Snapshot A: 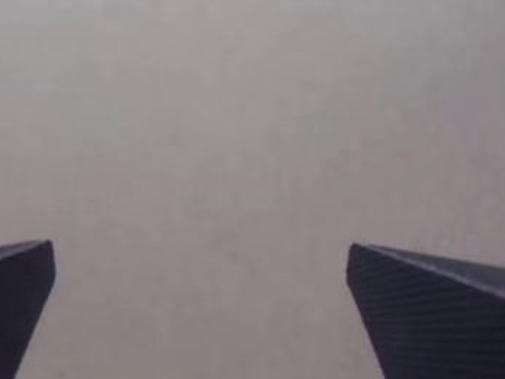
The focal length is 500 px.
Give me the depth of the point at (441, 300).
7.7 centimeters.
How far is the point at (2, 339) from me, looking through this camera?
8.4 centimeters.
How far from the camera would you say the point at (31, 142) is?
23.7 centimeters.
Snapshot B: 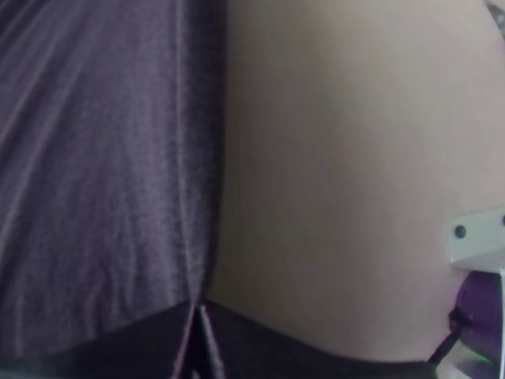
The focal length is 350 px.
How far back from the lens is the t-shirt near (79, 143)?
20.8 centimeters.
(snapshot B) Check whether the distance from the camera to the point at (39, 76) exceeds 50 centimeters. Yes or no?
No.
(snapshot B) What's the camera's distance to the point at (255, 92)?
20.4 centimeters.
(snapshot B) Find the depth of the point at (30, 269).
19.5 centimeters.
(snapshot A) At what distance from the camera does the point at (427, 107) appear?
30.6 centimeters.
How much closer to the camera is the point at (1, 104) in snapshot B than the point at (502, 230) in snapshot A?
8.1 centimeters.
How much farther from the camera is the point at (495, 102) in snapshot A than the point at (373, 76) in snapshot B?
12.6 centimeters.
